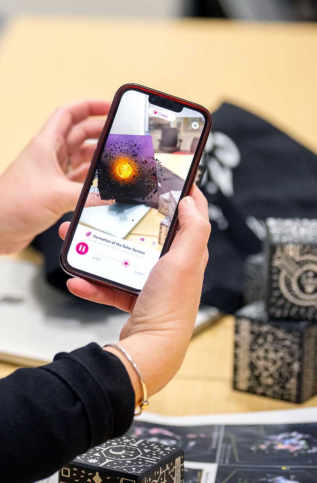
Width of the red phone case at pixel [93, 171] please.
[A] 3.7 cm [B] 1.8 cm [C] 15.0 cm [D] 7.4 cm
[D]
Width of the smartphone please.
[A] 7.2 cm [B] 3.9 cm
[A]
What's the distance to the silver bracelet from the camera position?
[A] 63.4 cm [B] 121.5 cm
[A]
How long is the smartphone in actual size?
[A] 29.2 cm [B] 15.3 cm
[B]
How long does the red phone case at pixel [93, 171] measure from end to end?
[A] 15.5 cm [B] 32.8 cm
[A]
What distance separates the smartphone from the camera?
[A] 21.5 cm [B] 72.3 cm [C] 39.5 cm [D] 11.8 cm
[B]
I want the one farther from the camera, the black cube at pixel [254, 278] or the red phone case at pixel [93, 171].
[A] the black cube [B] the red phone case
[A]
